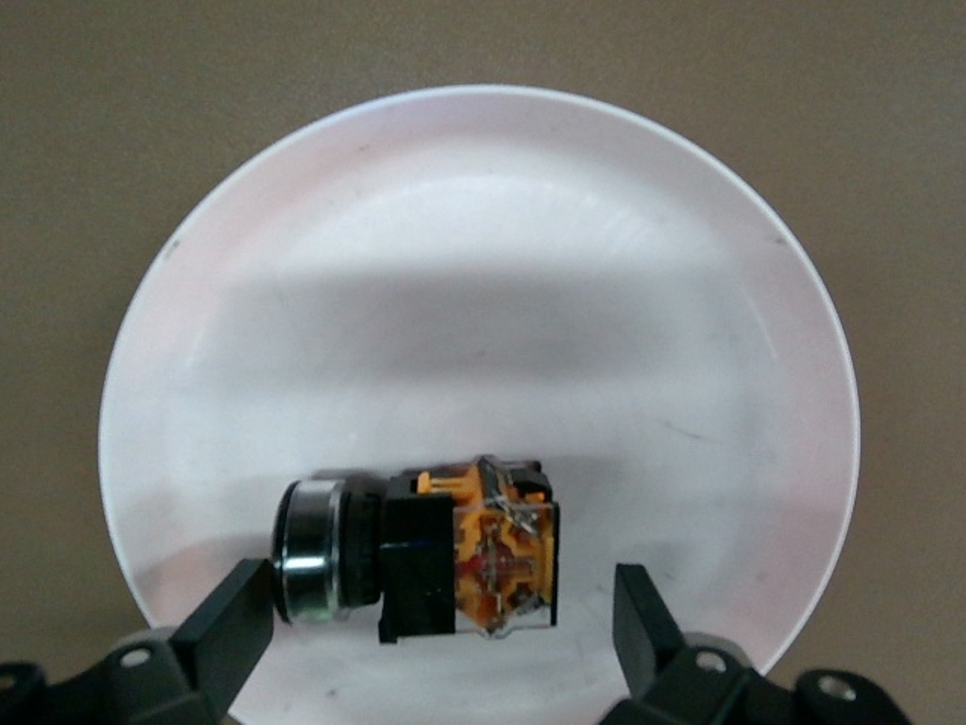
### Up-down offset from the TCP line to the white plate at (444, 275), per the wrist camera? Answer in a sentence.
On the wrist cam picture, the white plate is away from where the fingers aim, vertically, by 84 mm up.

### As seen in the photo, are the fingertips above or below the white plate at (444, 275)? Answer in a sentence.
In the photo, the fingertips are below the white plate at (444, 275).

